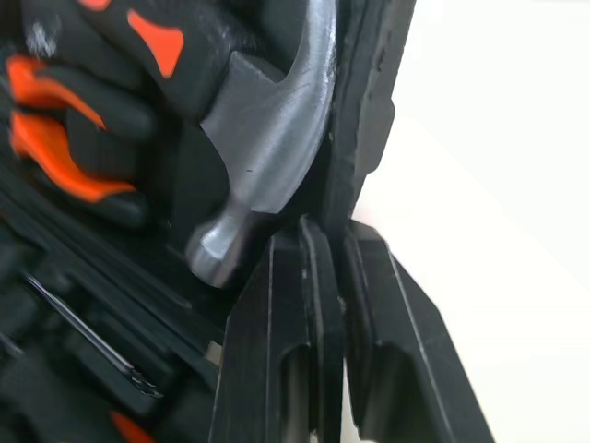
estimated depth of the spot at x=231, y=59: 8.9 cm
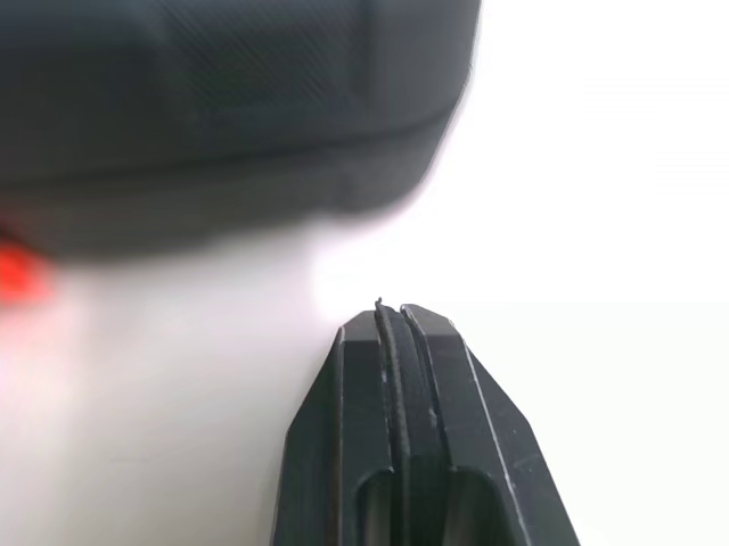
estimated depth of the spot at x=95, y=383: 9.0 cm
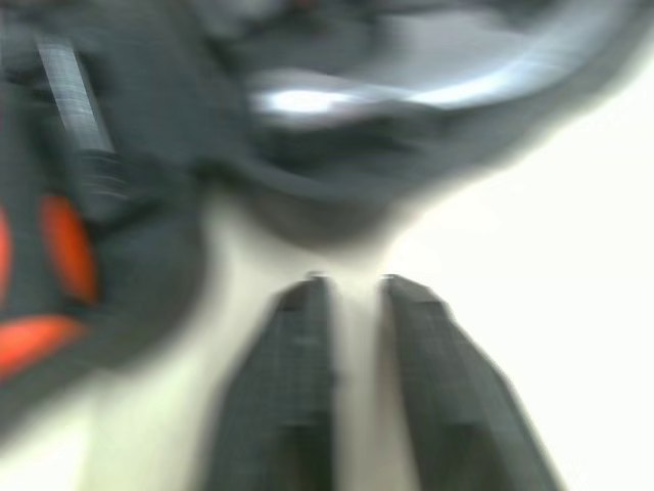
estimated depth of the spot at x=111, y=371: 9.0 cm
